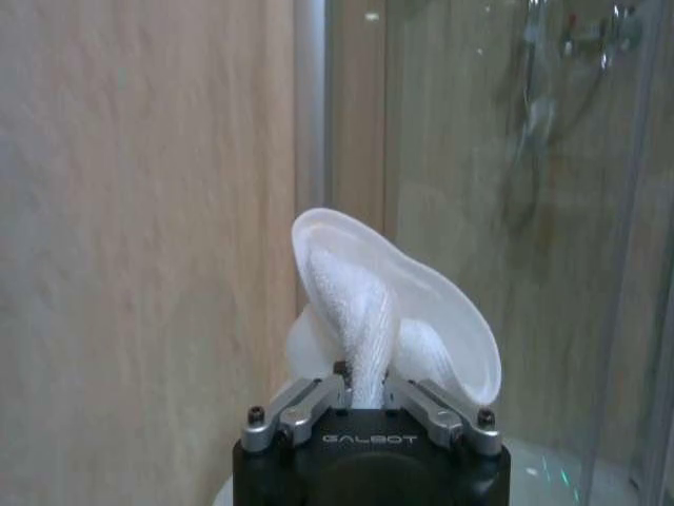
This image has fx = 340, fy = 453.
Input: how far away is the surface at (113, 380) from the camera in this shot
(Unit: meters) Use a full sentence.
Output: The surface at (113, 380) has a depth from the camera of 0.226 m.
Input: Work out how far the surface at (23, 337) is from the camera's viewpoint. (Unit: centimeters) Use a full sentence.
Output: In this image, the depth of the surface at (23, 337) is roughly 17.6 cm.
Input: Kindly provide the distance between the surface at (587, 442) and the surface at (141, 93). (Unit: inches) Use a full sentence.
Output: Measured in 3D, the distance from the surface at (587, 442) to the surface at (141, 93) is 20.9 in.
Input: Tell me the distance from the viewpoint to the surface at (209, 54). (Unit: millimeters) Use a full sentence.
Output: From the viewpoint of this photo, the surface at (209, 54) is 287 mm away.
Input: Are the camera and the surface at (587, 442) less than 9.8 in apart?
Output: No
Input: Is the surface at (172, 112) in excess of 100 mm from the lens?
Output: Yes
